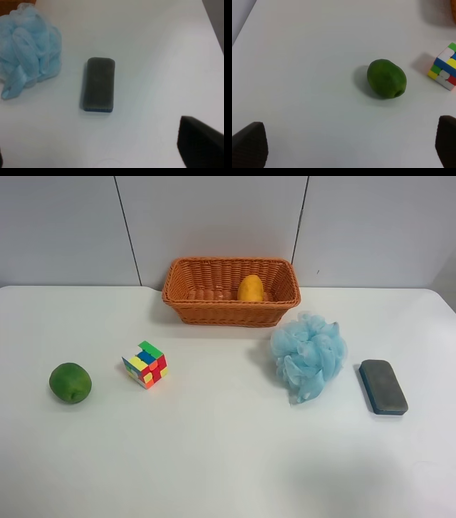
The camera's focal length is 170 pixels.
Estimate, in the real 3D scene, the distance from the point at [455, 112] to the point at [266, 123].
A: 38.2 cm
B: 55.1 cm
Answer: A
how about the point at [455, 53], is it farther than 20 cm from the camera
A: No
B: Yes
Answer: B
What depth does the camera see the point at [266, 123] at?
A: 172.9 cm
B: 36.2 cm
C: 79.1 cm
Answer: B
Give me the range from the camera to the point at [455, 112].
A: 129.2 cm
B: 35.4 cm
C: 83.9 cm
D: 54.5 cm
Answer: B
